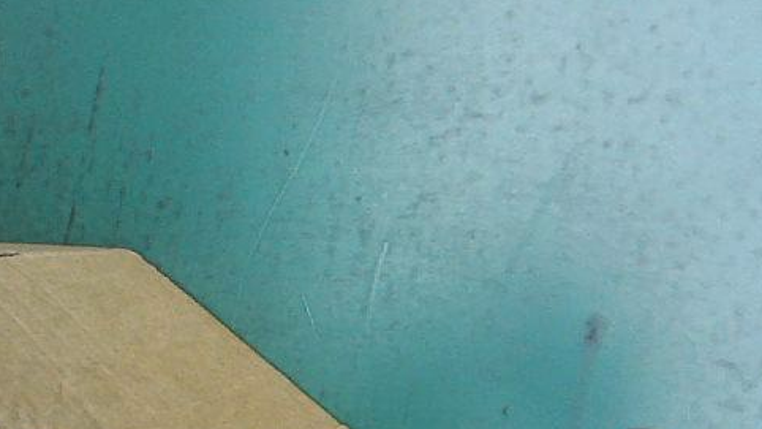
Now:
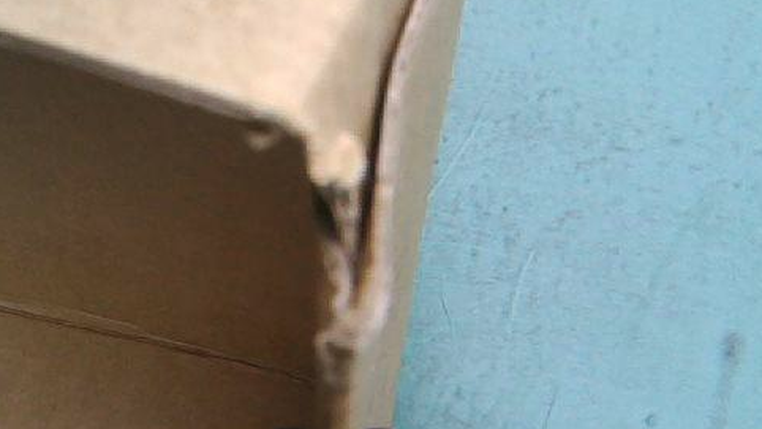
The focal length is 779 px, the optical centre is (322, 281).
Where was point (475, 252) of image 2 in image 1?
[331, 249]
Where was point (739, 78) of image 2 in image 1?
[614, 6]
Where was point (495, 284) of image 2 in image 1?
[352, 281]
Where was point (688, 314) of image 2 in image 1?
[548, 297]
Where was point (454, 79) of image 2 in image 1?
[299, 56]
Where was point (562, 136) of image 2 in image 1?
[414, 108]
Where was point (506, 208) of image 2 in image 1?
[359, 197]
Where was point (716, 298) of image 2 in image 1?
[579, 277]
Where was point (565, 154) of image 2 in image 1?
[418, 129]
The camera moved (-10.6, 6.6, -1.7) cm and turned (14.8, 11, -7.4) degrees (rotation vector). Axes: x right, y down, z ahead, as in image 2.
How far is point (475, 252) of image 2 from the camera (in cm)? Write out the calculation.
Match in image 1: (331, 249)
Lens distortion: small
With the camera's turn undone = (331, 249) rotated by (-14.8, -11, 7.4) degrees = (169, 446)
Disparity in x = 169 − 475 = -306 px
Pixels from centre = 169 − 322 = -153 px
Depth = (focal length × move right − pixels from centre × move ahead) / disparity = (779 × (-10.6) − (-153) × (-1.7)) / (-306) = (-8257.4 − 260.1) / (-306) = -8517.5 / (-306) = 27.8 cm
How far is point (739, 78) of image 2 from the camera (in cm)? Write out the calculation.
Match in image 1: (614, 6)
Lens distortion: small
With the camera's turn undone = (614, 6) rotated by (-14.8, -11, 7.4) degrees = (460, 252)
Disparity in x = 460 − 739 = -279 px
Pixels from centre = 460 − 322 = 138 px
Depth = (focal length × move right − pixels from centre × move ahead) / disparity = (779 × (-10.6) − 138 × (-1.7)) / (-279) = (-8257.4 − (-234.6)) / (-279) = -8022.8 / (-279) = 28.8 cm
